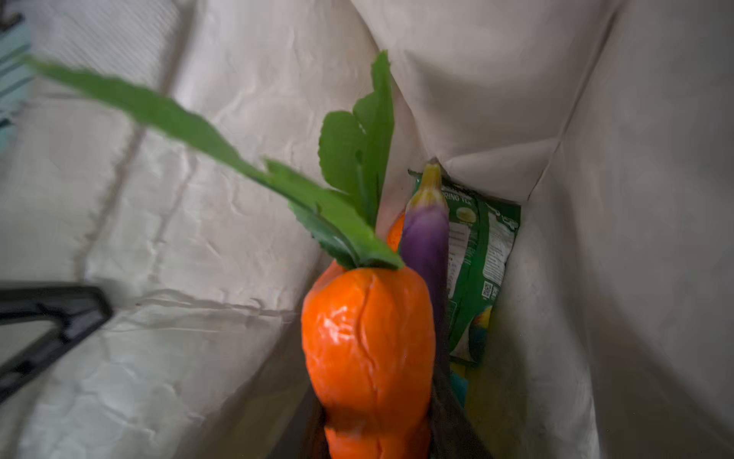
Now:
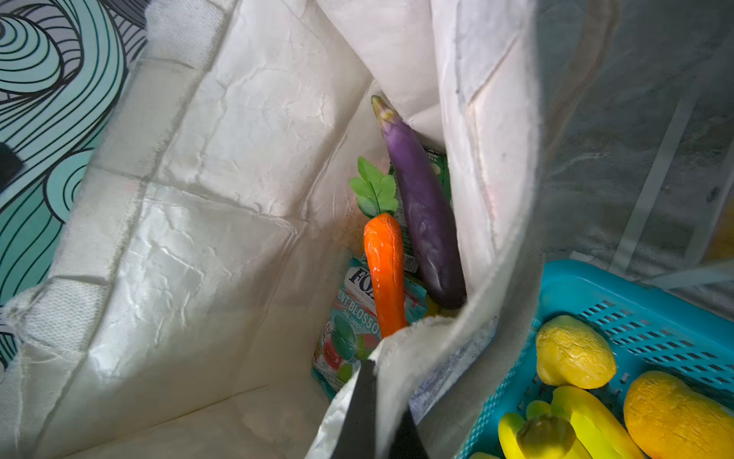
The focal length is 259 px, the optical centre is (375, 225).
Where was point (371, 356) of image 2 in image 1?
moved
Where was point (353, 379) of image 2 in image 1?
moved
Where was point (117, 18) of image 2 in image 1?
out of view
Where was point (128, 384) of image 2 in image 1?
out of view
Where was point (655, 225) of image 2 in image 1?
out of view
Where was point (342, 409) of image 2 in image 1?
moved
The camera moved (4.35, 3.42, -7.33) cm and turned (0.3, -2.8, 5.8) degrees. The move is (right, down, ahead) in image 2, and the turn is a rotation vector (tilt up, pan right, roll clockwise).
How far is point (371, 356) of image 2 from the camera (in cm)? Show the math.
Match in image 1: it moved, so can't triangulate
Estimated depth ~ 9.1 cm
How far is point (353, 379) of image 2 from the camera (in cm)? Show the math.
Match in image 1: it moved, so can't triangulate
Estimated depth ~ 8.7 cm
